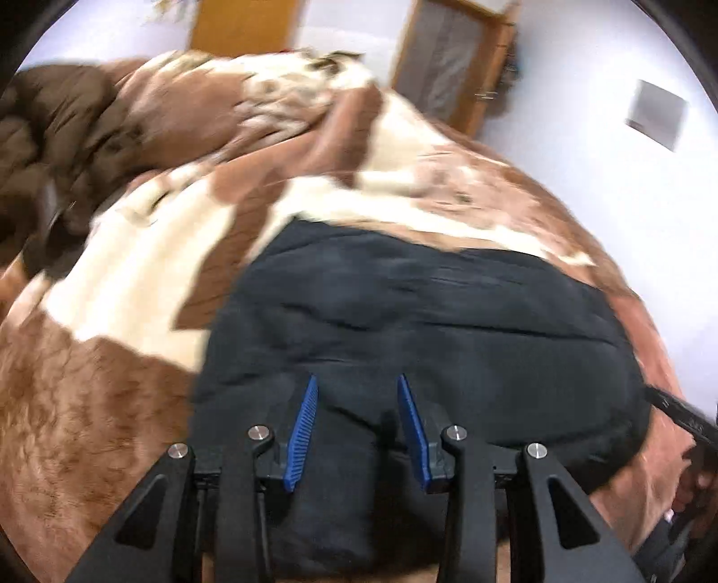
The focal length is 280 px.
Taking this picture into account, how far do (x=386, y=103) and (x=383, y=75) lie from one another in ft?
7.248

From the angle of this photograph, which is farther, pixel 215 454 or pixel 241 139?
pixel 241 139

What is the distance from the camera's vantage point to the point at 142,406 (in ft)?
0.550

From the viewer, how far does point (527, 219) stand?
0.616m

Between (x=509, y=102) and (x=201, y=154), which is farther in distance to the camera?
(x=509, y=102)

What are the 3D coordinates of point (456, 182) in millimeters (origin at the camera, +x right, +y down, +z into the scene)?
(241, -298, 577)

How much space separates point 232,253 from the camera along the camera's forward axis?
1.006 feet

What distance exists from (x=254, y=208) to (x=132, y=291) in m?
0.215

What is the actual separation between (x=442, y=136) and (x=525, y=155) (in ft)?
4.679

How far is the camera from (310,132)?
1.642ft

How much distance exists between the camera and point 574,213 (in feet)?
3.992

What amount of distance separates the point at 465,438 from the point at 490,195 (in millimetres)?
744

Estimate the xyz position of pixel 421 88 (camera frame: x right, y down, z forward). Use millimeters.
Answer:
(697, -2305, 2155)

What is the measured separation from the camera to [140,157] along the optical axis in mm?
354

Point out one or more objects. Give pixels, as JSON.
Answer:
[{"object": "black quilted garment", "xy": [426, 323]}]

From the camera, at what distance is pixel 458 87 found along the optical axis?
6.950 ft

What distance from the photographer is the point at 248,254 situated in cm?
31.0

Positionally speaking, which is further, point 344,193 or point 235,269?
point 344,193
